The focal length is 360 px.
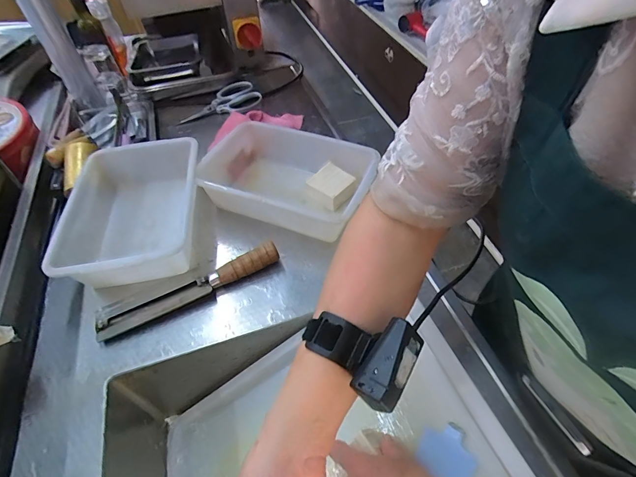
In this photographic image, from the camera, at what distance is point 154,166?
0.671 metres

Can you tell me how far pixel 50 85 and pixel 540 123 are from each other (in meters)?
1.179

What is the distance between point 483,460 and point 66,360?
0.509 meters

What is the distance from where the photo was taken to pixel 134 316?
0.493 m

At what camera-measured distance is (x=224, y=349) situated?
49.6 cm

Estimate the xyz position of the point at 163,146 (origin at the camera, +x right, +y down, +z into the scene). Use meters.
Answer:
(-0.282, -0.169, 0.659)

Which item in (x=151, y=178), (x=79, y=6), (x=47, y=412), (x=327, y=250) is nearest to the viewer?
(x=47, y=412)

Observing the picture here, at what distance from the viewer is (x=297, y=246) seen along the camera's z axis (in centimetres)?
58.8

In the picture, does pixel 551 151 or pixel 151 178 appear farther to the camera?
pixel 151 178

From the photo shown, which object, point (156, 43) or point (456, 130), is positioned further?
point (156, 43)

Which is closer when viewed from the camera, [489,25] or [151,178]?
[489,25]

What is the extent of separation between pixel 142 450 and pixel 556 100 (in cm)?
67.2

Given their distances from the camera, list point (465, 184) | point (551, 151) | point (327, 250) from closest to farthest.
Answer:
point (551, 151) < point (465, 184) < point (327, 250)

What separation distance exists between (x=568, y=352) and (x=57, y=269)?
56.2 centimetres

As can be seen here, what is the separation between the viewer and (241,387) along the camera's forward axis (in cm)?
54.2

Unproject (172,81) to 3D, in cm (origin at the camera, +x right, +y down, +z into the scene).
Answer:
(-36.2, -39.2, 89.6)

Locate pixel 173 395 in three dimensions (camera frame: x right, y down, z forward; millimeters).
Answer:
(-219, 237, 543)

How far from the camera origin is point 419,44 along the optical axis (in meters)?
1.812

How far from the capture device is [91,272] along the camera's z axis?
47.3 cm

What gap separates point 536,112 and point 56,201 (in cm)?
75.1

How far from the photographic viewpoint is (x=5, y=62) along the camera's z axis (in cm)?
85.6

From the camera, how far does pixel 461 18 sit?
22.4 cm

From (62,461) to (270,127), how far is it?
0.569 metres
